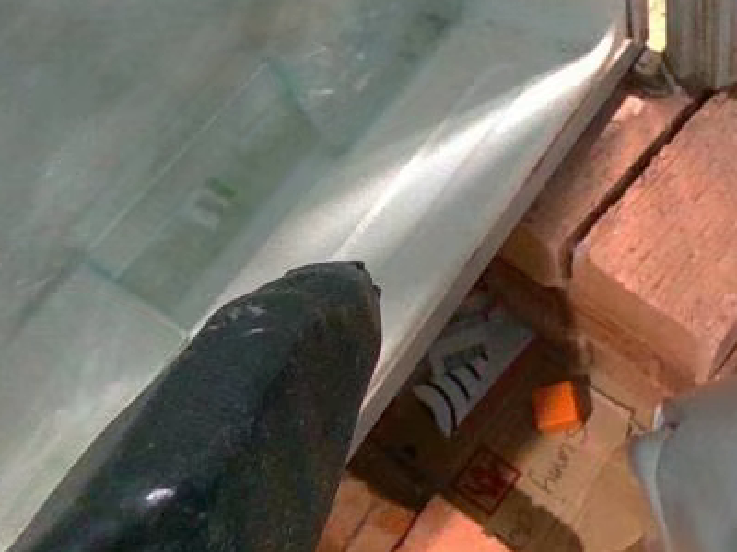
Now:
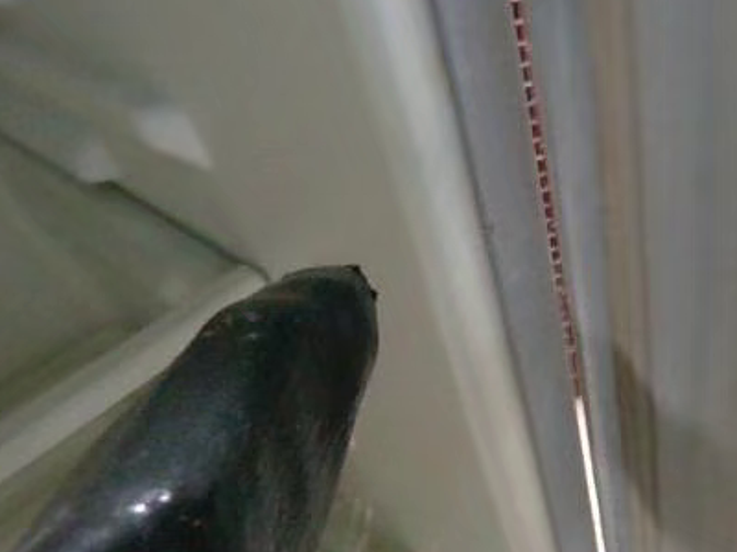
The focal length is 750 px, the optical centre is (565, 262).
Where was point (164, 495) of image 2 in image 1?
on the gripper
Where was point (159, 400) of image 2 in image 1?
on the gripper
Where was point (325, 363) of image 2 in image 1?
on the gripper
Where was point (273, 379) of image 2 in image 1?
on the gripper
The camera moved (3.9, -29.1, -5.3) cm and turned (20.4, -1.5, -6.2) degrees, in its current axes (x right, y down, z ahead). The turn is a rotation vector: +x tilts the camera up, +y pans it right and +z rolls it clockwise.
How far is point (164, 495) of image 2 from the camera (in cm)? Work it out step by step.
In image 1: it moves with the camera, so can't triangulate
Estimated depth ~ 5.6 cm
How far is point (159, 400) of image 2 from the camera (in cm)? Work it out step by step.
In image 1: it moves with the camera, so can't triangulate
Estimated depth ~ 6.3 cm
